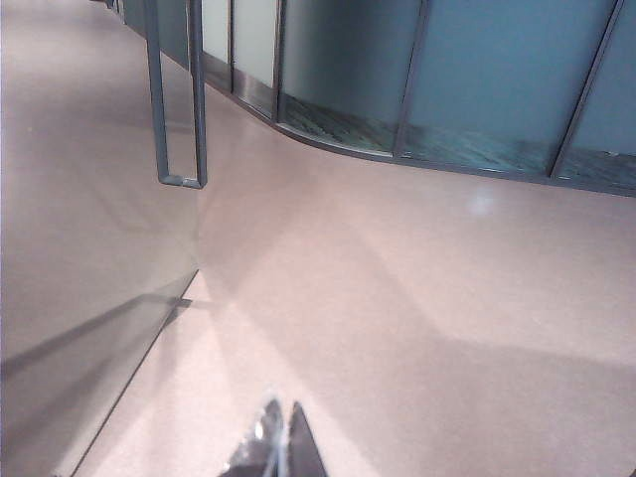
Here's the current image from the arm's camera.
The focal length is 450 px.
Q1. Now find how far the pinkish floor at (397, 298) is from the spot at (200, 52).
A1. 1.01 m

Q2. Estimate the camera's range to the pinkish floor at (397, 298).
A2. 1.61 m

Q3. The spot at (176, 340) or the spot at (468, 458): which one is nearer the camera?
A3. the spot at (468, 458)

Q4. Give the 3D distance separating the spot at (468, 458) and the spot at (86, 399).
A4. 0.87 m

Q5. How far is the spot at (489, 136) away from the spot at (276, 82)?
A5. 1.37 m

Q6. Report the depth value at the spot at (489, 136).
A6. 2.70 m

